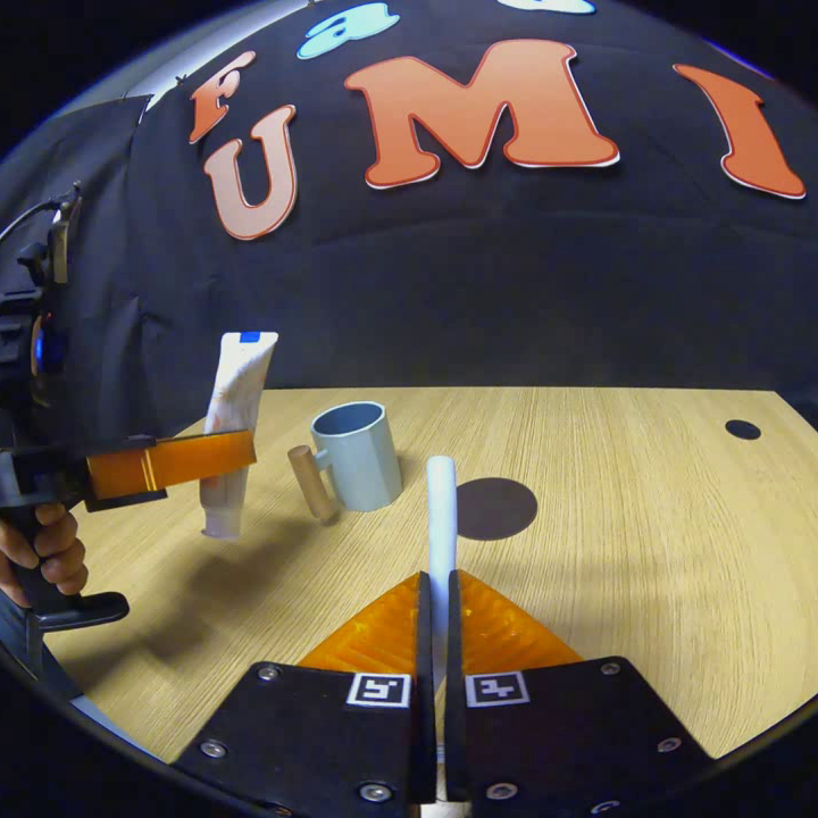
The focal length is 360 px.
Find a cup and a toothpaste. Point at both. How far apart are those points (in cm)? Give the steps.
Cup: at (345, 435), depth ≈ 34.5 cm
Toothpaste: at (244, 359), depth ≈ 23.4 cm
Offset across the image ≈ 8.4 cm
Depth offset = 34.5 - 23.4 = 11.1 cm
Straight-line distance = √(offset across the image² + depth offset²) = √(8.4² + 11.1²) = 13.9 cm
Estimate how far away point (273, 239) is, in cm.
51.9
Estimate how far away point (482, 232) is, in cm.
43.0
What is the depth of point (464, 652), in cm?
8.1
